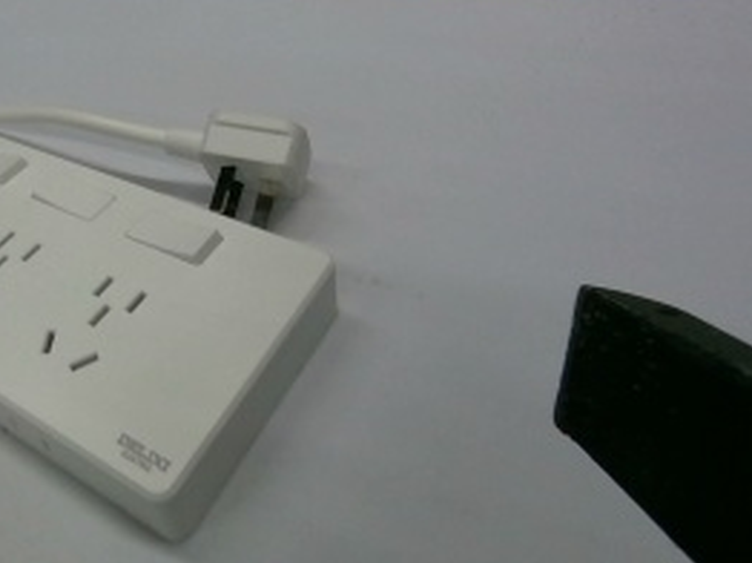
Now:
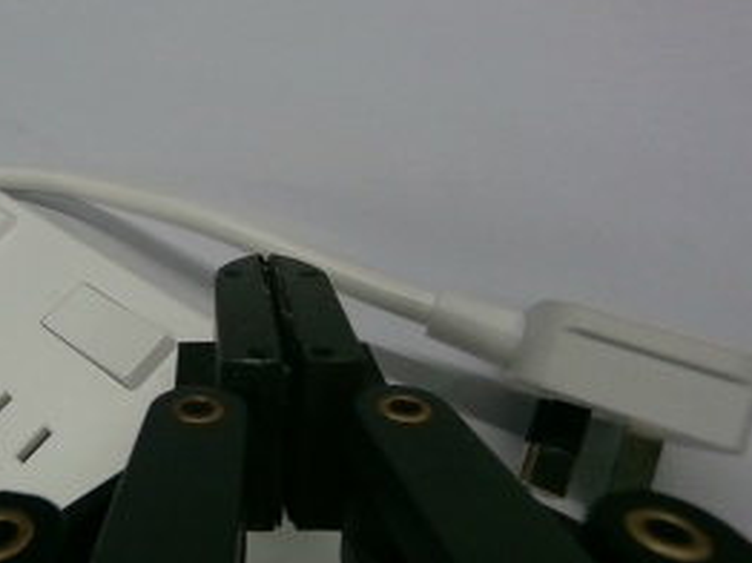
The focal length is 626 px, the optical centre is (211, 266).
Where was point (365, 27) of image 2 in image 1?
[184, 17]
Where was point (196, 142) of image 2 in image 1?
[65, 90]
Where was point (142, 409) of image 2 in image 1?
[6, 191]
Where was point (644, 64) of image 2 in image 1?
[350, 26]
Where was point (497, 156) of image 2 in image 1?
[249, 81]
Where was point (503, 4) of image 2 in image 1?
out of view
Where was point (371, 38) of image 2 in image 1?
[187, 24]
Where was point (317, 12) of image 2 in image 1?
[154, 11]
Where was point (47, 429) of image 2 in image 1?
out of view
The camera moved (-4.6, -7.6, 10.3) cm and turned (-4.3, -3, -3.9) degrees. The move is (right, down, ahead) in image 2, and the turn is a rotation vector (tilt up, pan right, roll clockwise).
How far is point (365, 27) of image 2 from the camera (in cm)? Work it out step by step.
Same point in image 1: (184, 17)
Lens distortion: small
Without the rotation = (184, 17) rotated by (4.3, 3, 3.9) degrees = (236, -39)
Shift in x = 236 - 365 = -129 px
Pixels from centre = 236 - 211 = 25 px
Depth = (focal length * move right - pixels from centre * move ahead) / shift = (626 * (-4.6) - 25 * 10.3) / (-129) = (-2879.6 - 257.5) / (-129) = -3137.1 / (-129) = 24.3 cm
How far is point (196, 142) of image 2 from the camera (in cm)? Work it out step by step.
Same point in image 1: (65, 90)
Lens distortion: small
Without the rotation = (65, 90) rotated by (4.3, 3, 3.9) degrees = (110, 32)
Shift in y = 32 - 142 = -110 px
Pixels from centre = 32 - 266 = -234 px
Depth = (focal length * move down - pixels from centre * move ahead) / shift = (626 * (-7.6) - (-234) * 10.3) / (-110) = (-4757.6 - (-2410.2)) / (-110) = -2347.4 / (-110) = 21.3 cm
